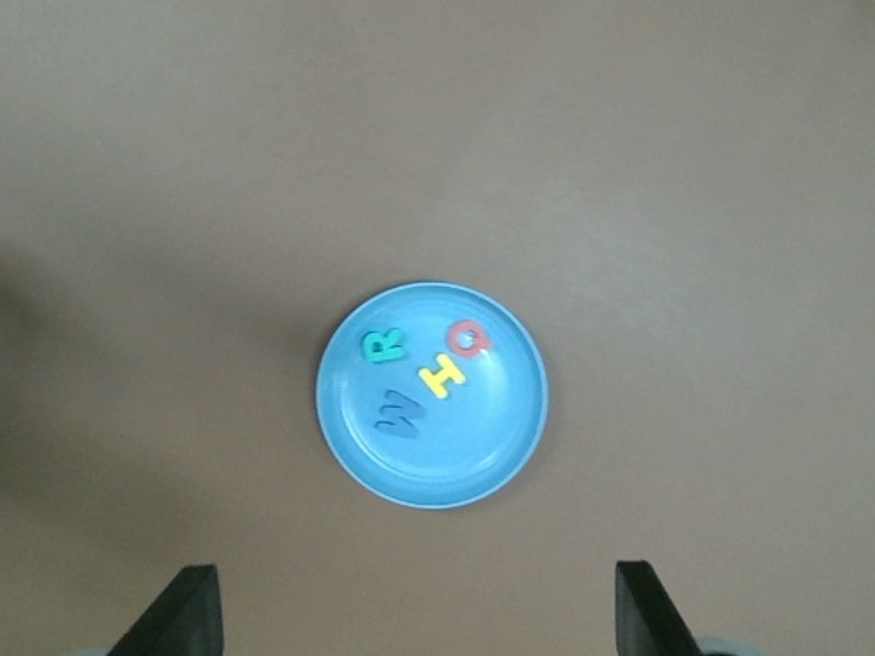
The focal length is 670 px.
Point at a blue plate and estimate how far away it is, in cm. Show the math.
Position in the image: (478, 448)
Edge pixels: (350, 314), (512, 476)
Apparent span = √((512 - 350)² + (476 - 314)²) = 229 px
Real span ≈ 19.8 cm
Depth = focal length · real span / apparent span = 670 · 19.8 / 229 = 57.9 cm
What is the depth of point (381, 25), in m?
0.574
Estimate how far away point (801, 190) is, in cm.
57.9
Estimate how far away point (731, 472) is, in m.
0.602
